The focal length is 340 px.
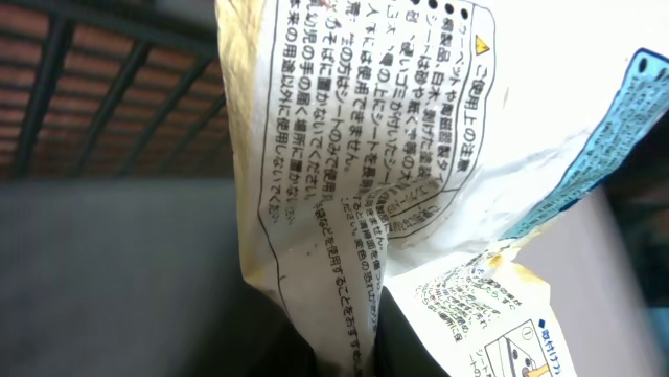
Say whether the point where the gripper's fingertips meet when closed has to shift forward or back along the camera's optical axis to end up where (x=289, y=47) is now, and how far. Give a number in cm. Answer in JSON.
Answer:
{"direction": "back", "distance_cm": 2.8}

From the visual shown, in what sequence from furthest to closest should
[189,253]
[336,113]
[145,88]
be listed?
[189,253] > [145,88] > [336,113]

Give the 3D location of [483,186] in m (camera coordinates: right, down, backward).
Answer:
(0.040, -0.001, -0.092)

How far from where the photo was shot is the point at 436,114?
7.7 cm

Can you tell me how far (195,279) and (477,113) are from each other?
1.235ft

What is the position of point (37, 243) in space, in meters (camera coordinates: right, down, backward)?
(-0.260, 0.047, -0.291)

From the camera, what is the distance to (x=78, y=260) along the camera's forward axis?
12.17 inches

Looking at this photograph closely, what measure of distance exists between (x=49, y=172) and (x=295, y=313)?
0.328 metres

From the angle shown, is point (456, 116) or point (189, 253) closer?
point (456, 116)

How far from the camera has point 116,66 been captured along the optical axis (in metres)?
0.203

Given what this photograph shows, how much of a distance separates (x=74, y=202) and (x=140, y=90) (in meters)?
0.164

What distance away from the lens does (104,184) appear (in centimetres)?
34.0

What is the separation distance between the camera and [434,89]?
7.4cm

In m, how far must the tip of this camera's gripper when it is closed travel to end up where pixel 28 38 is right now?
0.202

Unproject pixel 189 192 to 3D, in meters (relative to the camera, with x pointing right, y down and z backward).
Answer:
(-0.175, 0.004, -0.403)

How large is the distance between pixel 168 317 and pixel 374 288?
1.136ft

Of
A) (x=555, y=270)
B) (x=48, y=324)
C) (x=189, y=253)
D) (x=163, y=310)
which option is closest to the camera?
(x=48, y=324)

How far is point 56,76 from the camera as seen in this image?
0.646ft

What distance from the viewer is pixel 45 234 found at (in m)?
0.297

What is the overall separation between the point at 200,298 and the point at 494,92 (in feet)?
1.254

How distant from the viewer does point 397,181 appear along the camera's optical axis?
0.083 m

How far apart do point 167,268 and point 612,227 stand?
585 mm

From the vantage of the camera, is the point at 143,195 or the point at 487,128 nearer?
the point at 487,128

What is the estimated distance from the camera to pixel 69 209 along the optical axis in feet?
1.031

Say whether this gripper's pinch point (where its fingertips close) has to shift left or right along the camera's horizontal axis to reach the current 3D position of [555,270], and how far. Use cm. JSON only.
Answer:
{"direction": "right", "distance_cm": 32.7}

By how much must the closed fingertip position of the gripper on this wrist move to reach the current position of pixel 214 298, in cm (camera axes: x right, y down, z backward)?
(-13.9, 9.2, -29.3)

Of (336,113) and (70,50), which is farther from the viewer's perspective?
(70,50)
